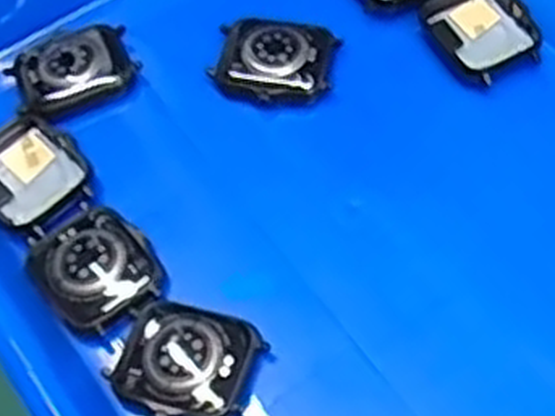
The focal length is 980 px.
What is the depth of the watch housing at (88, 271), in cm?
34.1
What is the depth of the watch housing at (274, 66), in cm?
38.4
